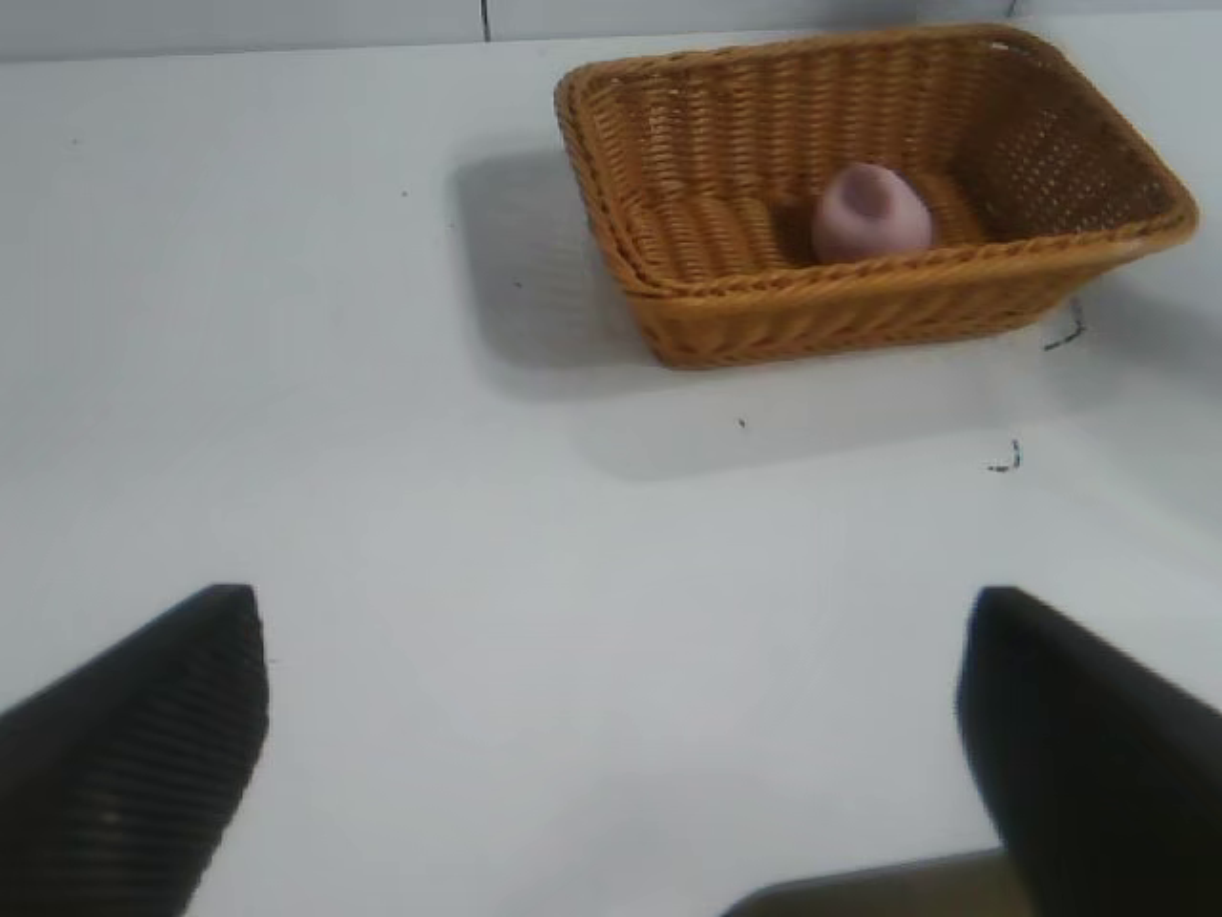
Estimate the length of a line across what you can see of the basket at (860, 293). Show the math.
Real size ≈ 26.0 cm
Edges: (588, 223), (1157, 155)
Size in pixels = sqrt((1157 - 588)^2 + (223 - 155)^2) = 573 px
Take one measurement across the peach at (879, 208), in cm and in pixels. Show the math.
Real size ≈ 5.1 cm
Edges: (816, 217), (924, 203)
Size in pixels = sqrt((924 - 816)^2 + (217 - 203)^2) = 109 px
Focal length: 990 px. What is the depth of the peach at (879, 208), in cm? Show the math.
Depth = focal length * real size / size in pixels = 990 * 5.1 / 109 = 46.3 cm
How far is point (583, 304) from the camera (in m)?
0.495
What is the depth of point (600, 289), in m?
0.501
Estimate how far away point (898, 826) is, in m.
0.343
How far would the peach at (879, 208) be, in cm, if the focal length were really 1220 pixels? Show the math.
Depth = focal length * real size / size in pixels = 1220 * 5.1 / 109 = 57.1 cm
